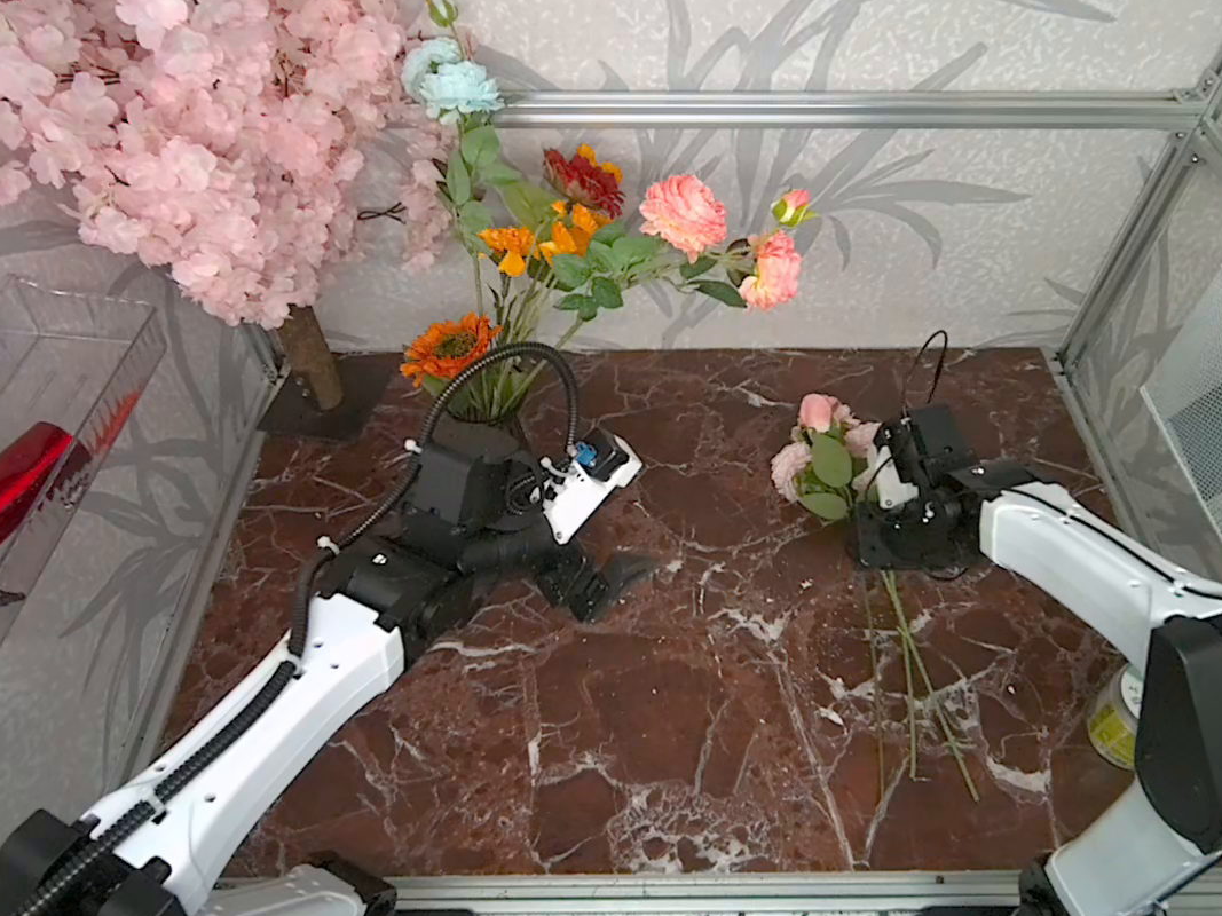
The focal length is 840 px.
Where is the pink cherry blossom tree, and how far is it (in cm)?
(253, 140), 80.9 cm
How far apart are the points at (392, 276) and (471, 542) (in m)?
0.678
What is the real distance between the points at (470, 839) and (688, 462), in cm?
51.5
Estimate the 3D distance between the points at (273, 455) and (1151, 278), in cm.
118.4
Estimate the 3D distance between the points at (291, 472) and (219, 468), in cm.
12.4
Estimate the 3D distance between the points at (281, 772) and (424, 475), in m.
0.205
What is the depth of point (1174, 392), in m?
0.900
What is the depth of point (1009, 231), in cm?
112.7
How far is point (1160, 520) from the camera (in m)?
1.089
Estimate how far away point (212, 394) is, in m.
1.139
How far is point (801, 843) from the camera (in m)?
0.816
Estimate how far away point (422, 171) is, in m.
0.898
